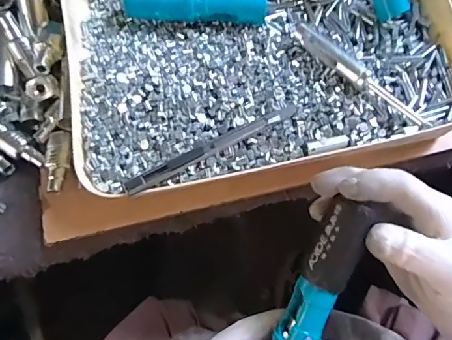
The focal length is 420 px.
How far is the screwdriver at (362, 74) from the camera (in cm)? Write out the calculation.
Opposite edges: (295, 28), (429, 127)
True span parallel to the image plane ≈ 14.0 cm
Span in pixels = √((429 − 295)² + (127 − 28)²) = 167 px
Depth = focal length × true span / span in pixels = 420 × 14.0 / 167 = 35.2 cm
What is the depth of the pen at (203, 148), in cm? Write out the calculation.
Opposite edges: (125, 191), (295, 106)
True span parallel to the image plane ≈ 14.4 cm
Span in pixels = √((295 − 125)² + (191 − 106)²) = 190 px
Depth = focal length × true span / span in pixels = 420 × 14.4 / 190 = 31.8 cm
